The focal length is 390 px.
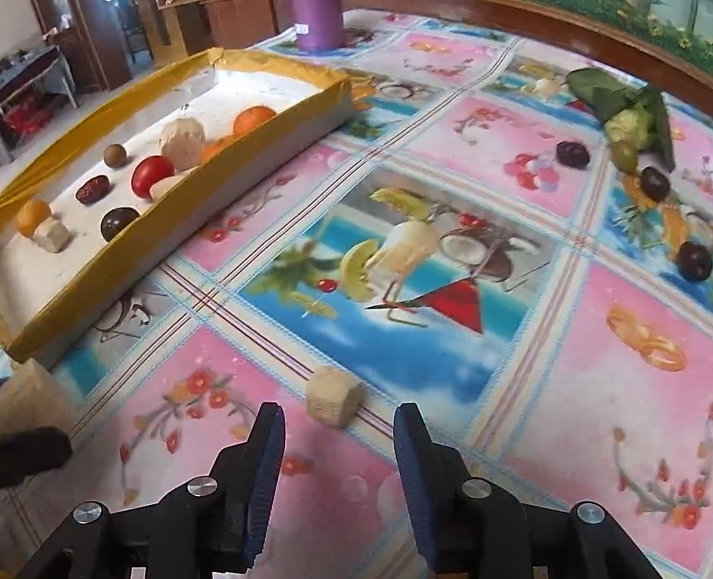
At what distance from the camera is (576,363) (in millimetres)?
154

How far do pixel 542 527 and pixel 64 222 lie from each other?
0.340m

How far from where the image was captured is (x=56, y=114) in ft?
8.844

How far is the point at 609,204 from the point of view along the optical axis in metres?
0.220

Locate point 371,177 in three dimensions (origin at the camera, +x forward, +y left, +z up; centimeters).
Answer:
(23.8, -1.0, 7.0)

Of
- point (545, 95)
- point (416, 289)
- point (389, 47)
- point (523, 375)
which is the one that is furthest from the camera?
point (389, 47)

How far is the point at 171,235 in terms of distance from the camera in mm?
199

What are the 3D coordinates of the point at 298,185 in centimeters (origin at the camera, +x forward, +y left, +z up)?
(23.9, 3.6, 6.6)

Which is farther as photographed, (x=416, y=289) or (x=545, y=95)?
(x=545, y=95)

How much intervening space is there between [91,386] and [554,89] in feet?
1.533

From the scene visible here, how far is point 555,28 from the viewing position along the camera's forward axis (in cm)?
83.5

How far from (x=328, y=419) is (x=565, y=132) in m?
0.298

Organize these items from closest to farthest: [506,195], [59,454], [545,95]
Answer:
[59,454], [506,195], [545,95]

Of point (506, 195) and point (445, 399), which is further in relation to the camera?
point (506, 195)

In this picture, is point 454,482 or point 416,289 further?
point 416,289

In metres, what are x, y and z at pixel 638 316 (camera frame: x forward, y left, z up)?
(0.166, -0.149, -0.012)

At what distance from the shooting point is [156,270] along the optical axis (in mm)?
202

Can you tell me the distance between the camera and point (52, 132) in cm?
241.8

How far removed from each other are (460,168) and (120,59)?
3987 mm

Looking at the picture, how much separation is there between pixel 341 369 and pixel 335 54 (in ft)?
1.330

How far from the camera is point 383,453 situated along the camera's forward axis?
13.6 cm

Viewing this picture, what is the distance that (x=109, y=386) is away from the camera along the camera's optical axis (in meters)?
0.156

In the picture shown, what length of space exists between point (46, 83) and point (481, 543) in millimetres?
4577
